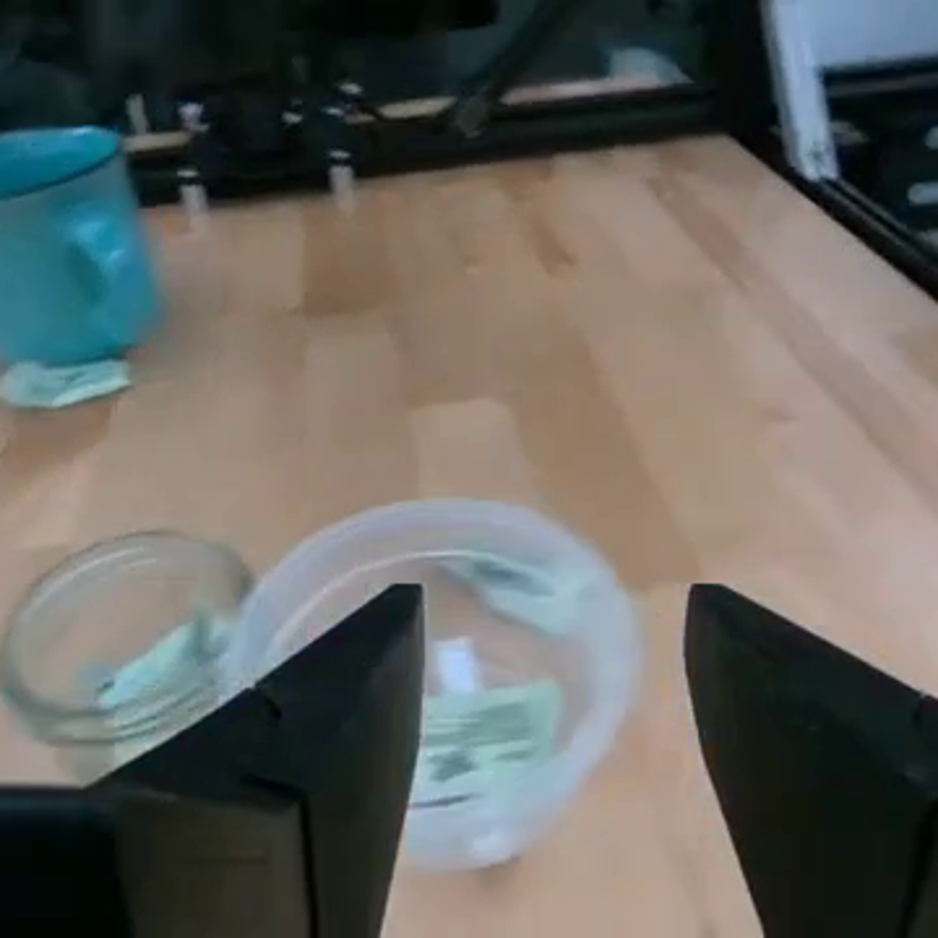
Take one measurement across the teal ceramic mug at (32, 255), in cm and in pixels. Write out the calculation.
Physical size ≈ 12.5 cm
Edges: (1, 137), (61, 364)
Size in the image = √((61 - 1)² + (364 - 137)²) = 235 px
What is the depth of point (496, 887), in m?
0.222
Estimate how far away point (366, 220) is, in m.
0.568
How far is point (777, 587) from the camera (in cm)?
29.6
